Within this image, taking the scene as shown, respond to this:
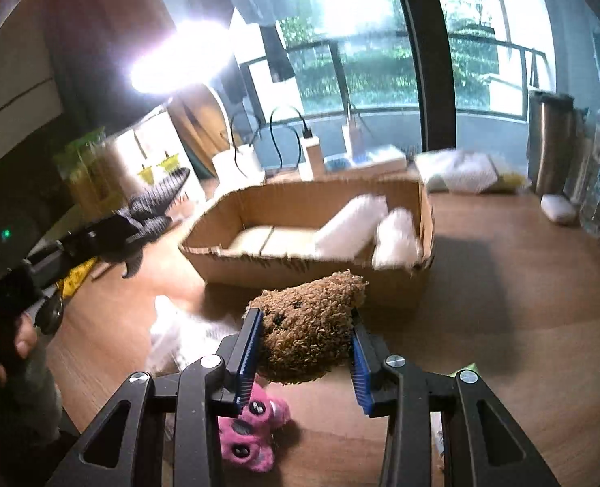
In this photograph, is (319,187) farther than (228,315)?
Yes

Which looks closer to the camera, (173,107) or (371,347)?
(371,347)

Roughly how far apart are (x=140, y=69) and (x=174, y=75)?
6.0cm

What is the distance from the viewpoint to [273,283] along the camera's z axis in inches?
9.46

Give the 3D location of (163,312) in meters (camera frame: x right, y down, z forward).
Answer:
(-0.161, 0.081, 0.255)

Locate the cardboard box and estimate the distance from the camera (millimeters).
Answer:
(306, 263), 194 millimeters

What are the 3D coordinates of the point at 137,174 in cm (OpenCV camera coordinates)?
(-28.8, -12.4, 36.2)

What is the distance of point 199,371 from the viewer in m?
0.070

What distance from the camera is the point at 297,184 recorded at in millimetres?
306

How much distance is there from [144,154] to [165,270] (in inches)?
8.42

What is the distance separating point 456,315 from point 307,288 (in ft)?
0.527

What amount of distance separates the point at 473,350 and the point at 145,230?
258 mm

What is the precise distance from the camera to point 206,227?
1.015 feet

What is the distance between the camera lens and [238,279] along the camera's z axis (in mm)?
263

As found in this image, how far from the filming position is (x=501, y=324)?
16.1cm

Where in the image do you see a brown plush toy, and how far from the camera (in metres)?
(310, 327), 0.097 metres

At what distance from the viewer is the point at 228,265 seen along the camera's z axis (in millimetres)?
243

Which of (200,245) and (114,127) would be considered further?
(114,127)

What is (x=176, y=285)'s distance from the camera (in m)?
0.318
